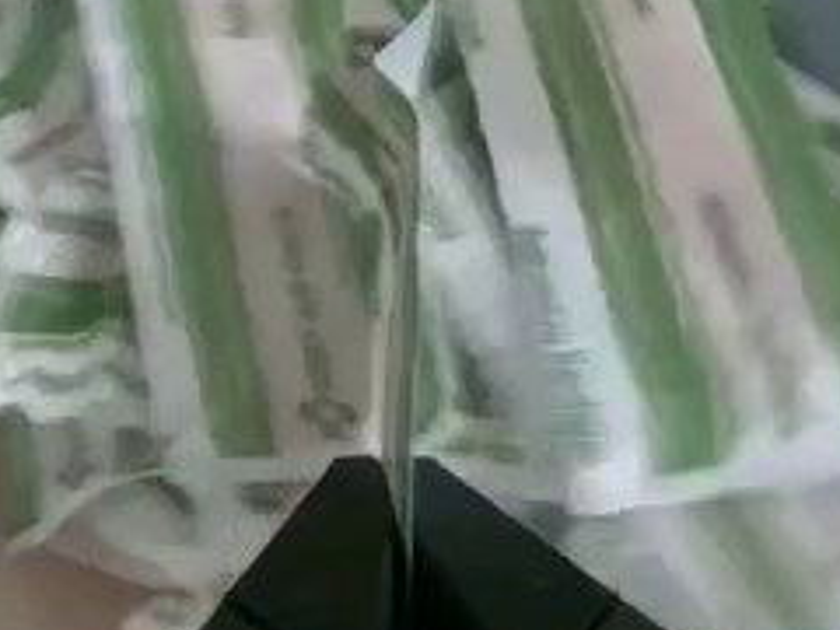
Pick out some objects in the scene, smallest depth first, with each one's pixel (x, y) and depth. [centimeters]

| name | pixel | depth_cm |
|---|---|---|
| green and white packet | [470, 418] | 12.3 |
| green and white packet | [166, 537] | 15.1 |

